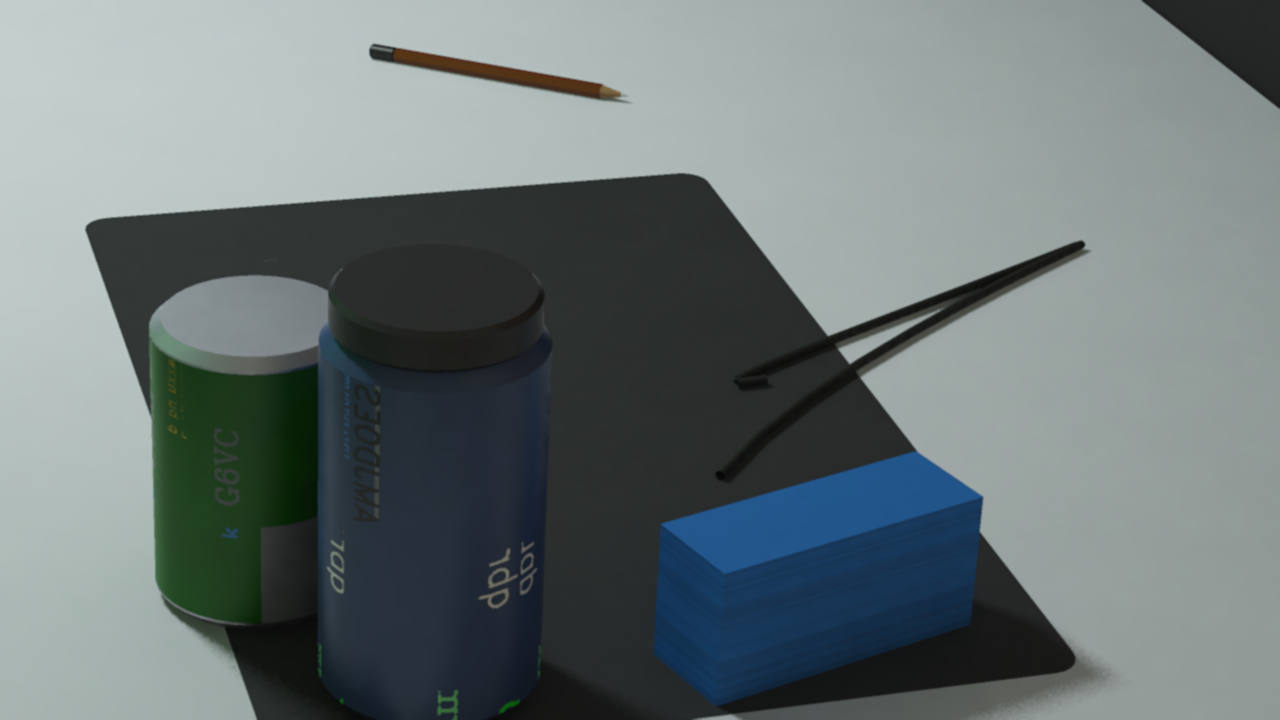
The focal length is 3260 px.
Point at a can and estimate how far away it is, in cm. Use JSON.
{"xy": [237, 450], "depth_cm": 113.9}
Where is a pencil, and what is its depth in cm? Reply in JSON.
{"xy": [492, 72], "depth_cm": 166.0}
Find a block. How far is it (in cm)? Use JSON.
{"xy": [815, 576], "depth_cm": 114.6}
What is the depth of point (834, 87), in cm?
167.6
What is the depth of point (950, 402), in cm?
136.3
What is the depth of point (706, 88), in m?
1.67
